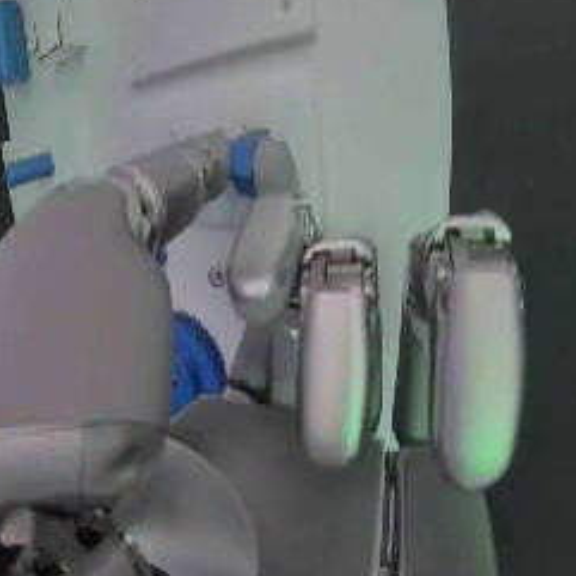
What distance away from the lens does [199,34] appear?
0.121 metres

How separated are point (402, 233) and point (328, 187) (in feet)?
0.110

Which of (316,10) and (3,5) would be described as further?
(3,5)

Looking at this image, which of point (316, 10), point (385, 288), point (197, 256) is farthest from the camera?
point (197, 256)

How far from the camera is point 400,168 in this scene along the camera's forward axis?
12.0 cm

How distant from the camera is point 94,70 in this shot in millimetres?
151

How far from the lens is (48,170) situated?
18.1 centimetres

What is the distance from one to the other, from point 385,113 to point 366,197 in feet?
0.089

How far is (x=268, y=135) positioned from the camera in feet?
0.410

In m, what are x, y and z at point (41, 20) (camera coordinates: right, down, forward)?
(-0.154, -0.136, 0.136)

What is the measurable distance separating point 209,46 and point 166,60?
1.01 inches

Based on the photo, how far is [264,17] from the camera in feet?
0.363

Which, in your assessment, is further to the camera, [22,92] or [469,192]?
[22,92]

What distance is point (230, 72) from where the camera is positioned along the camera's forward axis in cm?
12.8

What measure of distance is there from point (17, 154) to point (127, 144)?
0.508ft

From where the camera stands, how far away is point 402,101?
0.365ft

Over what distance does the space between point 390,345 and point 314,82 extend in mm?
95

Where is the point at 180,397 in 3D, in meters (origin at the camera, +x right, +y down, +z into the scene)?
(-0.063, 0.055, 0.188)

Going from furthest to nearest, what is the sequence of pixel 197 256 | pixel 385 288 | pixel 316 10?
1. pixel 197 256
2. pixel 385 288
3. pixel 316 10

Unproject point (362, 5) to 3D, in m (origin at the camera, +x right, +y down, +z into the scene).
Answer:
(0.032, -0.082, 0.103)

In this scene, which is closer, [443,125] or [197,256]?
[443,125]

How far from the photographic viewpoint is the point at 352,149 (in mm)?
123

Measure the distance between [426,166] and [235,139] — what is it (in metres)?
0.075
